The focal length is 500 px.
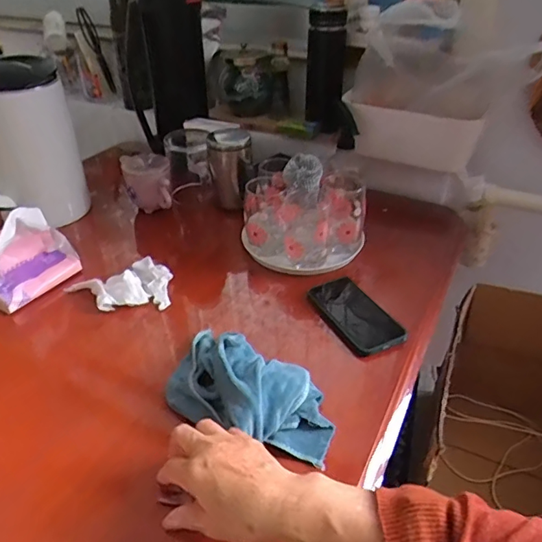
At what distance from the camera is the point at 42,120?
2.503 feet

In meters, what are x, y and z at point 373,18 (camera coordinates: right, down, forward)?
(0.175, -0.429, 0.854)

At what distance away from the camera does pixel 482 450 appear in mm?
788

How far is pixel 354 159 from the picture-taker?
2.885 ft

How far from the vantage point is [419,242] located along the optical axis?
34.52 inches

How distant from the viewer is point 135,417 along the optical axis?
1.741 feet

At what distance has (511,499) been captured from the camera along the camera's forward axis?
2.430 feet

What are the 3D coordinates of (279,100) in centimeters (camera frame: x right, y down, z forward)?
(1.7, -35.6, 105.0)

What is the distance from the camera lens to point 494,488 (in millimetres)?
745

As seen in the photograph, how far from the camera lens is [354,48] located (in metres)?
0.87

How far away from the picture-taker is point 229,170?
2.704 feet

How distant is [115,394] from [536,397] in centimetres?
64.9

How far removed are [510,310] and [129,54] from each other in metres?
0.78

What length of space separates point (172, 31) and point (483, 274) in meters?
0.75

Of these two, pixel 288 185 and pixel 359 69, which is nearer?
pixel 288 185

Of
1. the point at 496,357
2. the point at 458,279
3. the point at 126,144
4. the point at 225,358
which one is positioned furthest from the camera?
the point at 126,144

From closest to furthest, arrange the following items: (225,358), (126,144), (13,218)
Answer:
(225,358)
(13,218)
(126,144)

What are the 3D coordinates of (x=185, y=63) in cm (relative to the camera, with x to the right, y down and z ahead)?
(-15.6, -37.6, 90.9)

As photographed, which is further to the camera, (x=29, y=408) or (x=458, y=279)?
(x=458, y=279)

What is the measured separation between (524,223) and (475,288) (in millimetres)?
258

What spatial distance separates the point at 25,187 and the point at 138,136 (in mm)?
356

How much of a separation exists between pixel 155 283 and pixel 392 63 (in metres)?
0.51

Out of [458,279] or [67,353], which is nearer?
[67,353]
